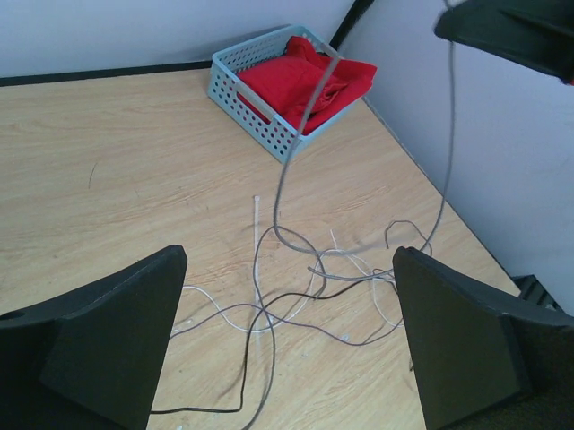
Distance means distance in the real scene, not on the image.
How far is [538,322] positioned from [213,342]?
0.401m

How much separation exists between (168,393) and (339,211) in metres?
0.388

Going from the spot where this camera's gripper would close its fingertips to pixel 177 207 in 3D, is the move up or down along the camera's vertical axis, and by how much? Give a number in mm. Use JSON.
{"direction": "up", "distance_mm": 30}

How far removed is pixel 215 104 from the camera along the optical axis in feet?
2.054

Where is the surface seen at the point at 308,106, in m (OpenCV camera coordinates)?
(0.037, -0.188, 0.602)

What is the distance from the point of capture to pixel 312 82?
68.4cm

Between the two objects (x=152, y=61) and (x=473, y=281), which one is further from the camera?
(x=152, y=61)

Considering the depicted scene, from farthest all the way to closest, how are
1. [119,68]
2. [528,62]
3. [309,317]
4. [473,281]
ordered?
[119,68] → [309,317] → [528,62] → [473,281]

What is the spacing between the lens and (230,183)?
55.2 cm

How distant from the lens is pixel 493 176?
766 millimetres

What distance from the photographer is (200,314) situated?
0.429m

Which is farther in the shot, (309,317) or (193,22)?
(193,22)

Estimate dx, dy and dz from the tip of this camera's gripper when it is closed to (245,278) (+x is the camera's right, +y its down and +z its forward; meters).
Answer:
(-0.051, 0.067, 0.331)

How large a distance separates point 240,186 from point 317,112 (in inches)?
7.49

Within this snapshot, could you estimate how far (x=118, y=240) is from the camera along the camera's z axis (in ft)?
1.418

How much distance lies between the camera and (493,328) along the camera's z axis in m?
0.075

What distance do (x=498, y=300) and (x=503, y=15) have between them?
212 mm

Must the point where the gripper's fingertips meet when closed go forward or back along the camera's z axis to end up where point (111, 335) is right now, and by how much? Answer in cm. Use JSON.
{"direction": "back", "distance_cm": 6.1}

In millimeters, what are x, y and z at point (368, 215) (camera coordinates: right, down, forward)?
(149, -1, 651)

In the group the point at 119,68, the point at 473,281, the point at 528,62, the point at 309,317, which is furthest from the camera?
the point at 119,68

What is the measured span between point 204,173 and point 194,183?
2.7cm

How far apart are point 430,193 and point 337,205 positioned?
0.272 m

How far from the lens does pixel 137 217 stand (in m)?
0.457

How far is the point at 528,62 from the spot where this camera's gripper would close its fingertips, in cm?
21.0

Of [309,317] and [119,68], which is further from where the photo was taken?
[119,68]

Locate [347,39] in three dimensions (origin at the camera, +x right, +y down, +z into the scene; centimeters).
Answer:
(15.5, -45.3, 89.8)

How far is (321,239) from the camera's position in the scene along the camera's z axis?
57.4 centimetres
